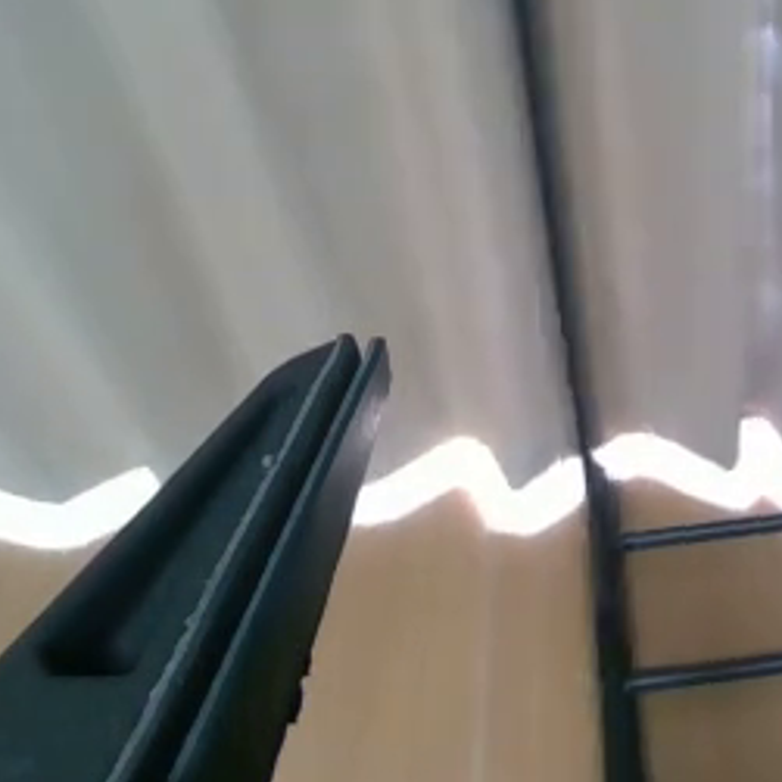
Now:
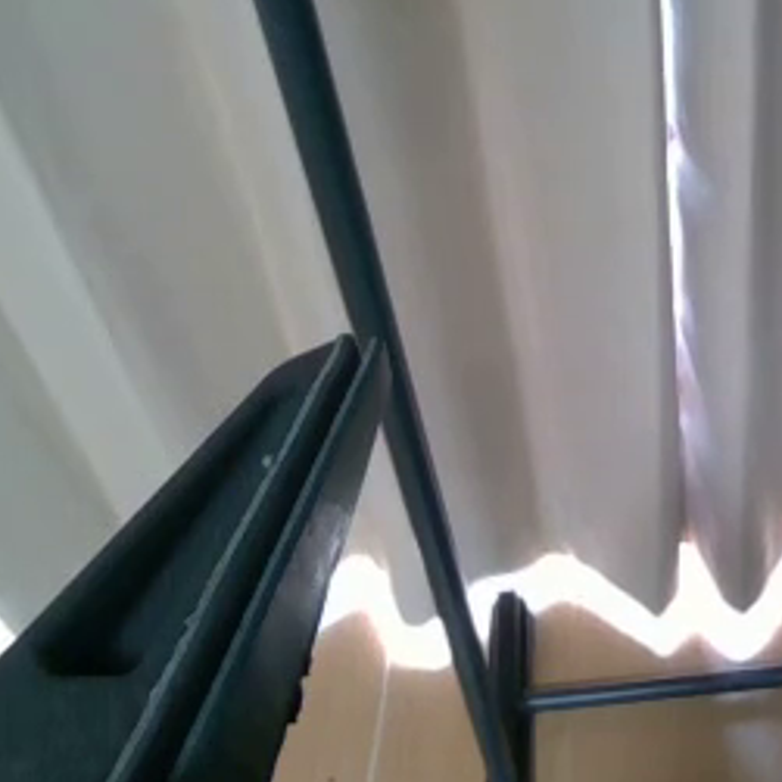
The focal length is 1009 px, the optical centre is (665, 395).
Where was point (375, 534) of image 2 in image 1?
[481, 412]
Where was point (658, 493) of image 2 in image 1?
[734, 353]
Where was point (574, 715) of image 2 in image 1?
[662, 551]
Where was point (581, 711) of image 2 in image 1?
[668, 548]
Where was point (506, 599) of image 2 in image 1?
[593, 468]
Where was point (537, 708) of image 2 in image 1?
[631, 546]
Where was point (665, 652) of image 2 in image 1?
[734, 507]
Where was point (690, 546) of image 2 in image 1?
[752, 417]
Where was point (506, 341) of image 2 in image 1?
[605, 216]
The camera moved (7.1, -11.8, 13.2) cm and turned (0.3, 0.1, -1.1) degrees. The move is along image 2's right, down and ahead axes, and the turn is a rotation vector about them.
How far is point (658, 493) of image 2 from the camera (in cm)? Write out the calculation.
In image 1: (734, 353)
Lens distortion: small
With the camera's turn undone = (734, 353) rotated by (-0.3, -0.1, 1.1) degrees = (733, 360)
Parallax in y = 360 - 493 = -133 px
Pixels from centre = 360 - 395 = -35 px
Depth = (focal length * move down - pixels from centre * move ahead) / parallax = (1009 * (-11.8) - (-35) * 13.2) / (-133) = (-11906.2 - (-462)) / (-133) = -11444.2 / (-133) = 86.0 cm
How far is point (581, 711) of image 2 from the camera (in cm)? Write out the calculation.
In image 1: (668, 548)
Lens distortion: small
With the camera's turn undone = (668, 548) rotated by (-0.3, -0.1, 1.1) degrees = (663, 553)
Parallax in y = 553 - 711 = -158 px
Pixels from centre = 553 - 395 = 158 px
Depth = (focal length * move down - pixels from centre * move ahead) / parallax = (1009 * (-11.8) - 158 * 13.2) / (-158) = (-11906.2 - 2085.6) / (-158) = -13991.8 / (-158) = 88.6 cm
